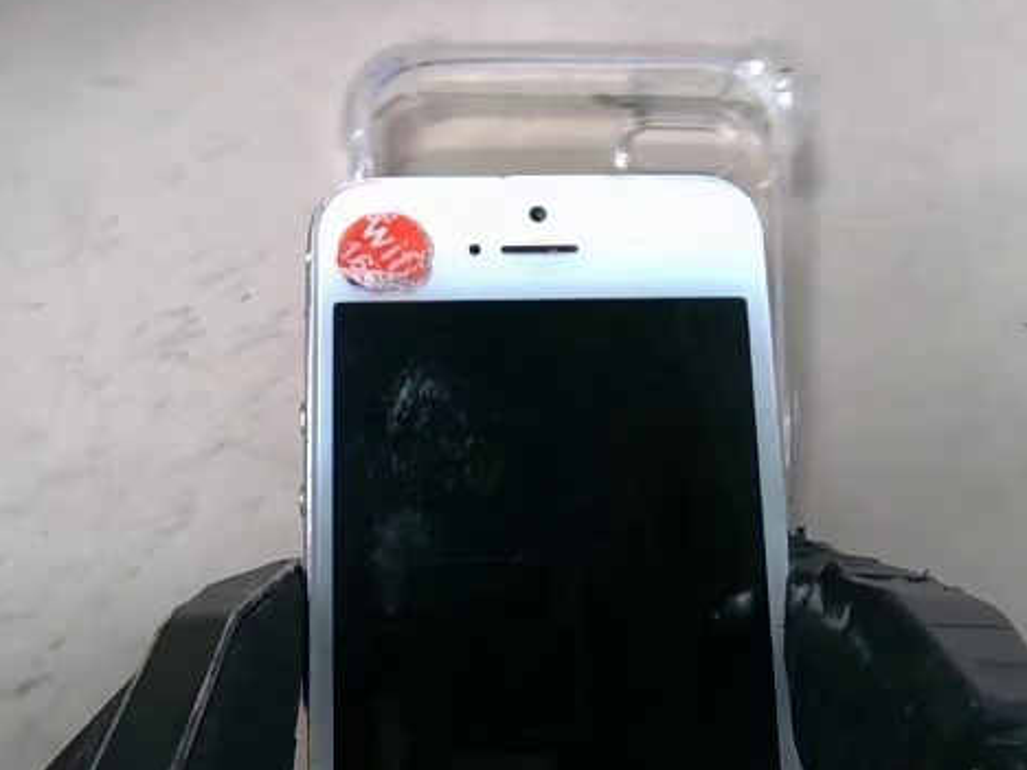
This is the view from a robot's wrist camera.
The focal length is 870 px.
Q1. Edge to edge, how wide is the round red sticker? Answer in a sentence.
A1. The estimated width of the round red sticker is 1.1 cm.

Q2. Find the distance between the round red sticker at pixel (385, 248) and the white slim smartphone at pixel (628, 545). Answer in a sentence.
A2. The vector from the round red sticker at pixel (385, 248) to the white slim smartphone at pixel (628, 545) has a length of 4.6 cm.

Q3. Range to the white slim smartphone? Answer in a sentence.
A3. The distance between the lens and the white slim smartphone is 9.7 cm.

